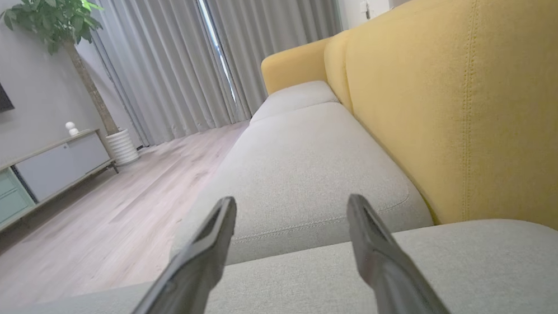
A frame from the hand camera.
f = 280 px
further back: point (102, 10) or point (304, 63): point (102, 10)
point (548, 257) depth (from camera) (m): 0.28
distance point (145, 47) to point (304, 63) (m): 2.12
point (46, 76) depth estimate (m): 2.74
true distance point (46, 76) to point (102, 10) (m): 1.11
